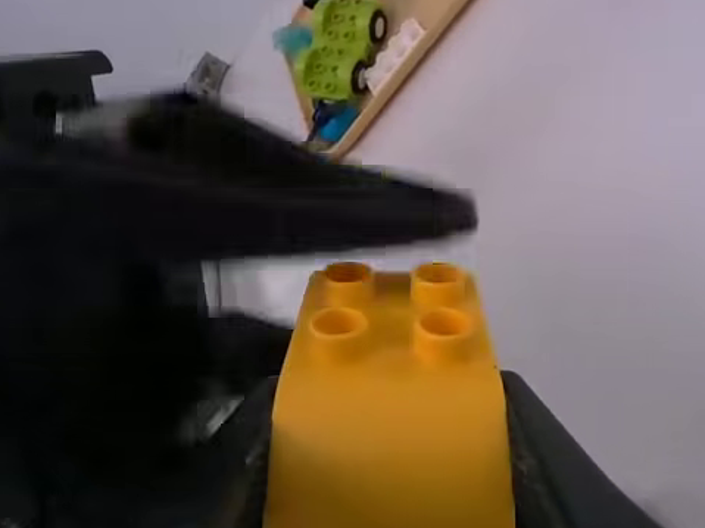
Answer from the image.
Input: How long is a straight line from the fingertips to the block seen at (390, 446)? Use inches. Tell me briefly.
Output: 0.9 inches in a straight line.
